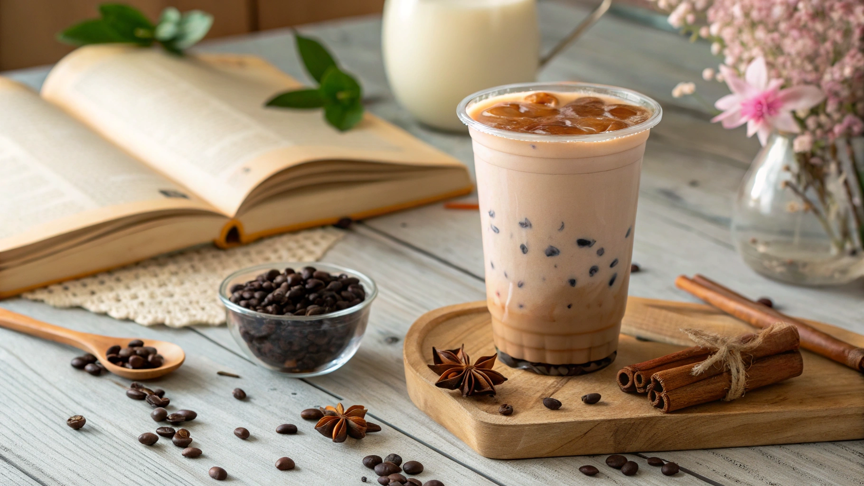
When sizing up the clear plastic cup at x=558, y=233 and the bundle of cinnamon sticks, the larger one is the clear plastic cup.
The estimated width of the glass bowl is 0.063 metres.
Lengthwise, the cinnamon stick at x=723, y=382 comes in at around 0.066 metres.
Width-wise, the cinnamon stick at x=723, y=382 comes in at 0.010 metres.
